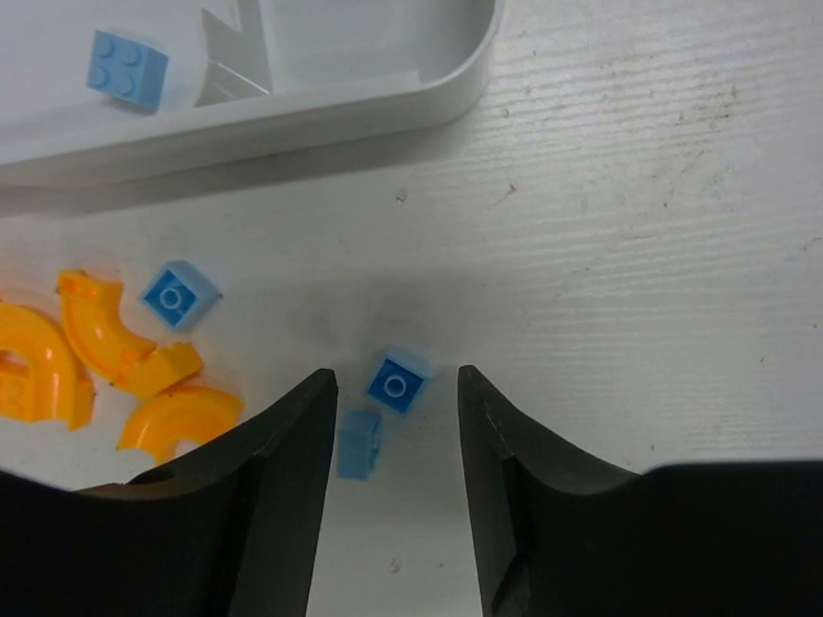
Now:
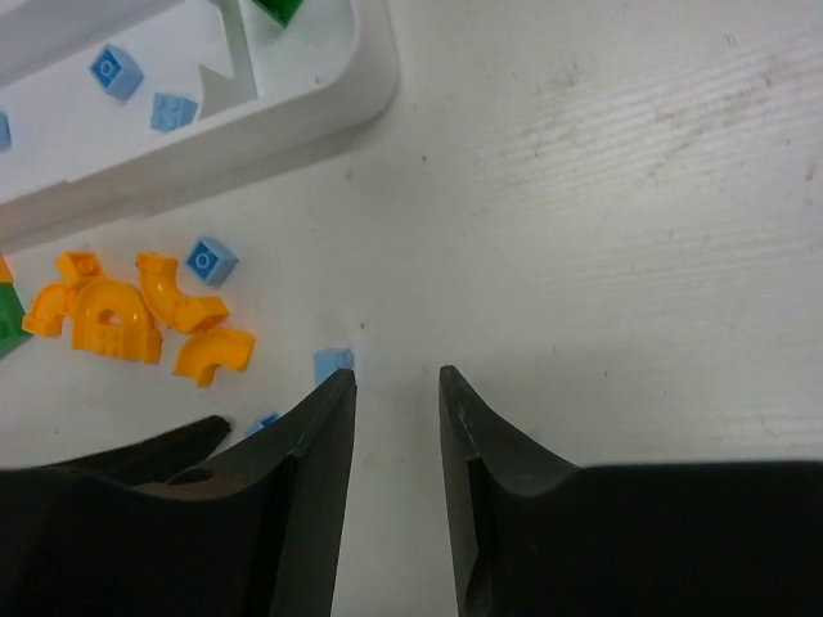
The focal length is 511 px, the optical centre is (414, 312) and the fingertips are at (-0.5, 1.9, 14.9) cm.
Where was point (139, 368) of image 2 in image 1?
[59, 432]
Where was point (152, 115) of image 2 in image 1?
[90, 65]
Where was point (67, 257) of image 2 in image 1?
out of view
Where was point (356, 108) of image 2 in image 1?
[440, 111]
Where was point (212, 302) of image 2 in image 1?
[181, 352]
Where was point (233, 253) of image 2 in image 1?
[215, 287]
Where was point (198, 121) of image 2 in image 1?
[195, 105]
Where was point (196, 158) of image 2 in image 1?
[176, 153]
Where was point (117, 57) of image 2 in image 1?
out of view
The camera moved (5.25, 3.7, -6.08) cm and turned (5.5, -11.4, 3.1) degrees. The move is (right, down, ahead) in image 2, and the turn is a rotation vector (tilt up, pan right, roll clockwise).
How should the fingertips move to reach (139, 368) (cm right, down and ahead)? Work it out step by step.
In image 1: (59, 432)
Lens distortion: small
Corrected for the turn = (59, 432) rotated by (-5.5, 11.4, -3.1) degrees = (193, 485)
Shift in y = 485 − 368 = 117 px
Pixels from centre = 485 − 312 = 173 px
Depth = (focal length × move down − pixels from centre × move ahead) / shift = (511 × 3.7 − 173 × (-6.08)) / 117 = (1890.7 − (-1051.84)) / 117 = 2942.54 / 117 = 25.1 cm
Right of the camera ≈ -13.7 cm
Down from the camera ≈ 2.8 cm
From the fingertips = (right, down, depth) − fingertips = (-13.7, 2.8, 25.1) − (-0.5, 1.9, 14.9) = (-13.2, 0.9, 10.2) cm
Between the fingers? no
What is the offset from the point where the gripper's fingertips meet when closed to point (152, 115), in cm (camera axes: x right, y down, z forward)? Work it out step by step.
In image 1: (90, 65)
Lens distortion: small
Corrected for the turn = (90, 65) rotated by (-5.5, 11.4, -3.1) degrees = (217, 156)
Shift in x = 217 − 152 = 65 px
Pixels from centre = 217 − 414 = -197 px
Depth = (focal length × move right − pixels from centre × move ahead) / shift = (511 × 5.25 − (-197) × (-6.08)) / 65 = (2682.75 − 1197.76) / 65 = 1484.99 / 65 = 22.8 cm
Right of the camera ≈ -11.9 cm
Down from the camera ≈ -8.9 cm
From the fingertips = (right, down, depth) − fingertips = (-11.9, -8.9, 22.8) − (-0.5, 1.9, 14.9) = (-11.4, -10.8, 7.9) cm
Between the fingers? no
